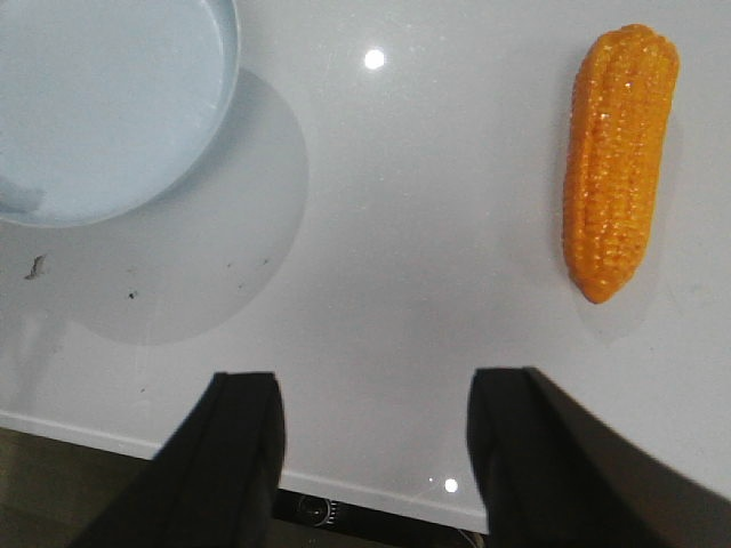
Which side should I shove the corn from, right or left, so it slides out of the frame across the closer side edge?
left
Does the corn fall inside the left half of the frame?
no
